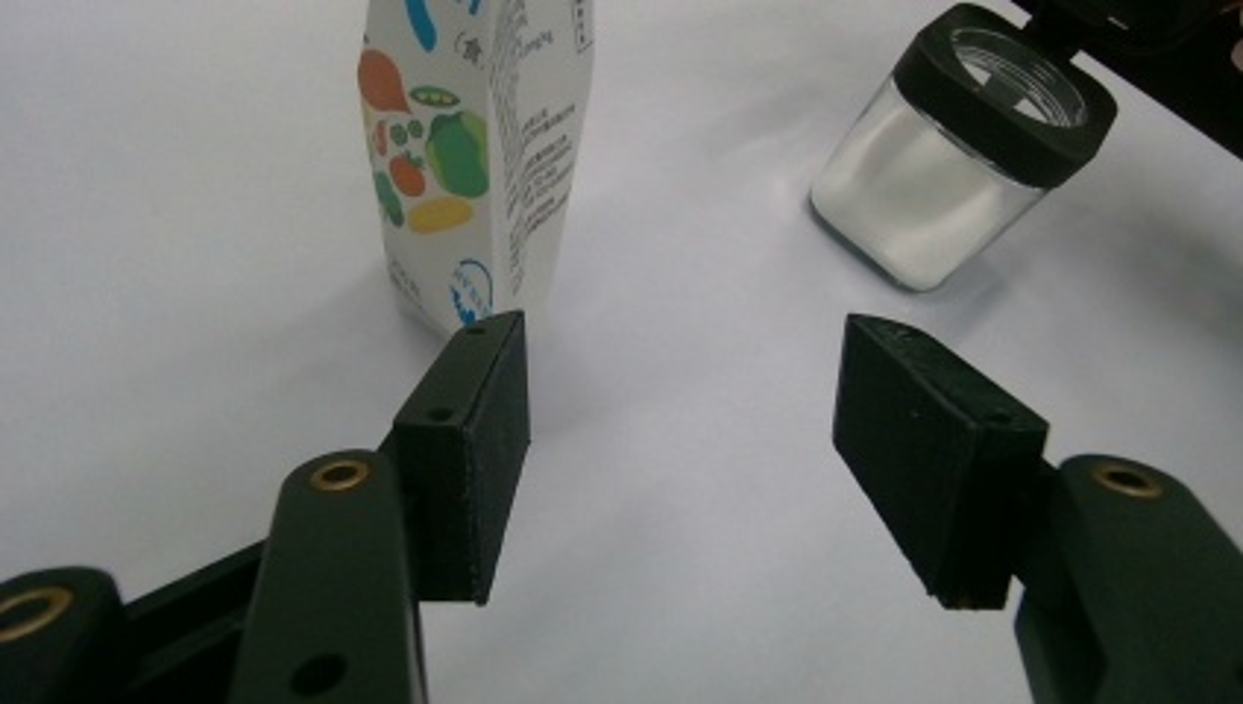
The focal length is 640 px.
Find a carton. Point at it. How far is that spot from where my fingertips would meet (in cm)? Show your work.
Where the fingertips would meet: pixel (679, 388), depth ≈ 11.2 cm
Carton: pixel (473, 66), depth ≈ 13.0 cm
Ahead = object depth − fingertip depth = 13.0 − 11.2 = 1.8 cm
Right of the fingertips ≈ -4.0 cm
Down from the fingertips ≈ -6.5 cm
Total distance = √(ahead² + right² + down²) = √(1.8² + (-4.0)² + (-6.5)²) = 7.8 cm
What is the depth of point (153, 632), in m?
0.06
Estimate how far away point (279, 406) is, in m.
0.17
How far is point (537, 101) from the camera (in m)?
0.14
